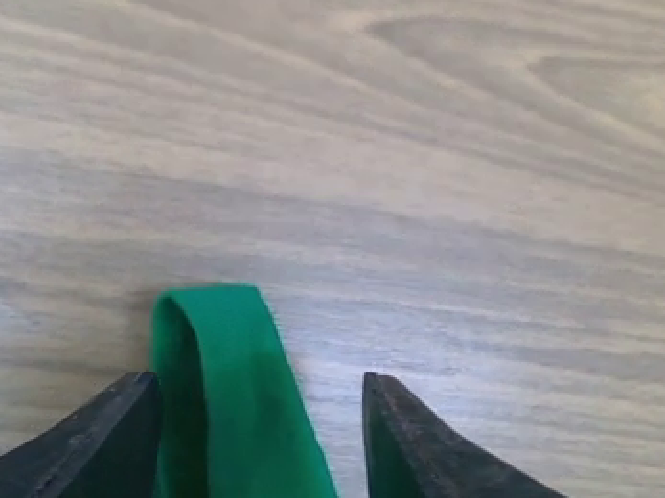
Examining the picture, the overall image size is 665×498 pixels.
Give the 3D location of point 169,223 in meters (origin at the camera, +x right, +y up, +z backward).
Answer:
(-0.037, 0.006, -0.170)

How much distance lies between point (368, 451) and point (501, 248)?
6.8 cm

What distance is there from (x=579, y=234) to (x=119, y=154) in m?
0.12

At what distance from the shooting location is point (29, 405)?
156 millimetres

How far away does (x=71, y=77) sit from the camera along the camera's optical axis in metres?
0.17

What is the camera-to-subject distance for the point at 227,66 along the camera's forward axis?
6.98 inches

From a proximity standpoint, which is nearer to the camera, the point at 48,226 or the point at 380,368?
the point at 48,226

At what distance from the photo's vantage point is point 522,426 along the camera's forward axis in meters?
0.19

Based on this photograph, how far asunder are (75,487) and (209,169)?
0.312 ft

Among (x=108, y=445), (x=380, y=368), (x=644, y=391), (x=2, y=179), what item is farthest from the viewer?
(x=644, y=391)

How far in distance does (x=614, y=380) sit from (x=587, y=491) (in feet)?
0.10

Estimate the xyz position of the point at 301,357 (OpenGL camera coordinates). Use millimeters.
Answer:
(-7, -26, -177)

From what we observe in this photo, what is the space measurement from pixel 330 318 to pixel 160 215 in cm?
4.7

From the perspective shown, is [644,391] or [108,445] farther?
[644,391]

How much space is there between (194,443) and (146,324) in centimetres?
2.9

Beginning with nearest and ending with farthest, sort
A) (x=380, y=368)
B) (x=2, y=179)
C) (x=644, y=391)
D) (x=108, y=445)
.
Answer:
1. (x=108, y=445)
2. (x=2, y=179)
3. (x=380, y=368)
4. (x=644, y=391)

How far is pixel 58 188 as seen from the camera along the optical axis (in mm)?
163

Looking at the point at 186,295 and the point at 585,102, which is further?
the point at 585,102

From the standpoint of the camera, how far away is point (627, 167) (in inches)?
8.27

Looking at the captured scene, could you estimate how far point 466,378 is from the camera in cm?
18.9

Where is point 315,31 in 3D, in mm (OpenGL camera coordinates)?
(-4, 52, -185)

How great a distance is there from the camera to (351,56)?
7.38 inches

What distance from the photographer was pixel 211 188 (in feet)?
0.57
